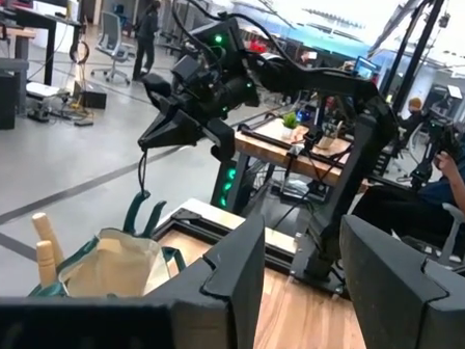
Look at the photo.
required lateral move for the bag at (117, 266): left
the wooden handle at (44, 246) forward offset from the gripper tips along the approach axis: 25.0 cm
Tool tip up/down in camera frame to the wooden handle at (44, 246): down
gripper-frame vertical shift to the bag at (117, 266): 22.6 cm down
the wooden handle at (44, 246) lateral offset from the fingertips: 28.7 cm left
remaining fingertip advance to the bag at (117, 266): 30.6 cm
